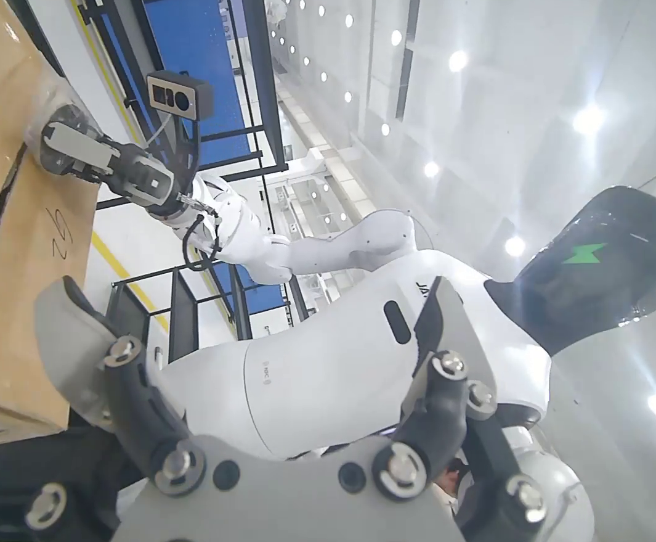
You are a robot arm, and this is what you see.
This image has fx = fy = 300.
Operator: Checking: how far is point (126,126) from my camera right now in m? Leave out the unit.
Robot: 2.487
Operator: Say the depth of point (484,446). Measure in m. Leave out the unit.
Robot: 0.076
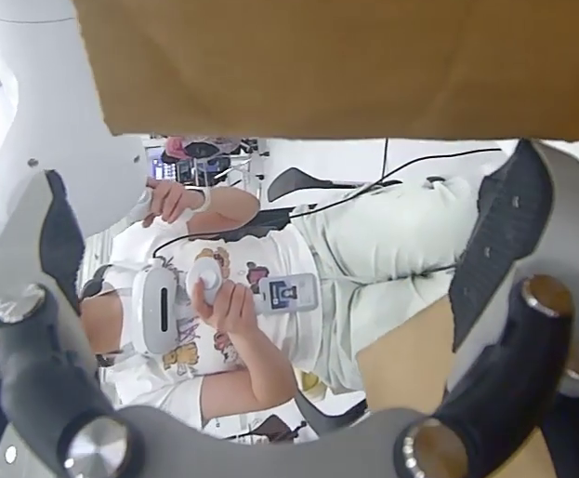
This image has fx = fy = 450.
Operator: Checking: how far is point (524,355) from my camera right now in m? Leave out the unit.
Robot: 0.073
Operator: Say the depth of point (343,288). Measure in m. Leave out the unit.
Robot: 0.875
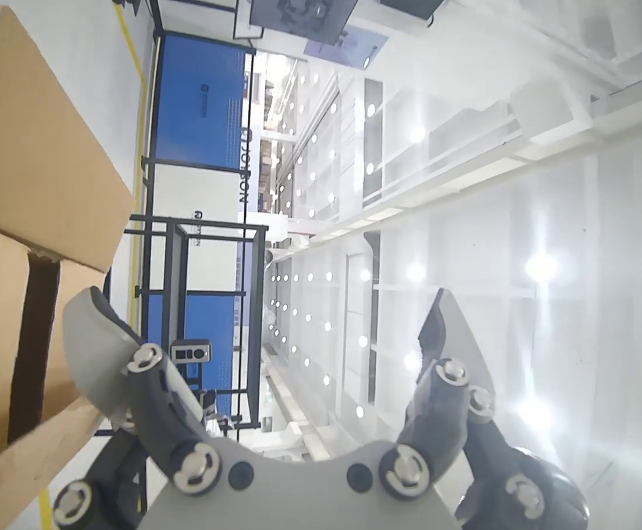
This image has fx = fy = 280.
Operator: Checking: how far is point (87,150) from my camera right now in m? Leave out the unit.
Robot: 0.248
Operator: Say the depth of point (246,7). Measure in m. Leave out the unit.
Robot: 2.410
